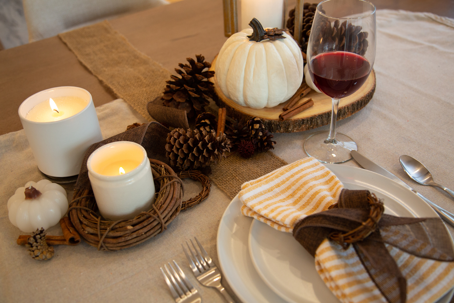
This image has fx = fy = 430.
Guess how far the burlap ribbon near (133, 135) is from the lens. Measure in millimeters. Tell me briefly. 700 millimetres.
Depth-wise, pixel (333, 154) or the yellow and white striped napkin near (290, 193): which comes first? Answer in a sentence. Pretty sure it's the yellow and white striped napkin near (290, 193).
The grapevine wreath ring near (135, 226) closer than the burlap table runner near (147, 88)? Yes.
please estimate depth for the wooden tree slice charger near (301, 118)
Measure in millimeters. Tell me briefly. Close to 769 millimetres.
